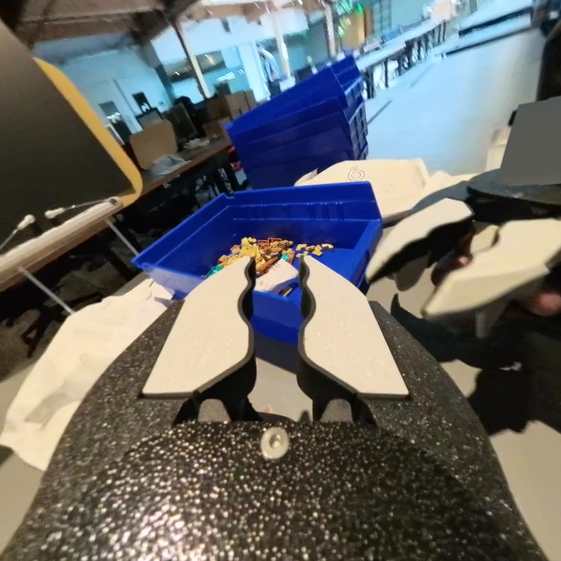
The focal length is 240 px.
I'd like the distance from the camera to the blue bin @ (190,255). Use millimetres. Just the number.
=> 419
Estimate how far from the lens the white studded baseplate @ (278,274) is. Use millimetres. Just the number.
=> 335
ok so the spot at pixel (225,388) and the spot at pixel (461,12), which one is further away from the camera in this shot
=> spot at pixel (461,12)
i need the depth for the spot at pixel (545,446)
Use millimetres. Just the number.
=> 165
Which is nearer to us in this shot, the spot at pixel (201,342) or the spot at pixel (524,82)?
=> spot at pixel (201,342)
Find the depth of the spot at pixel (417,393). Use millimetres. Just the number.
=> 63
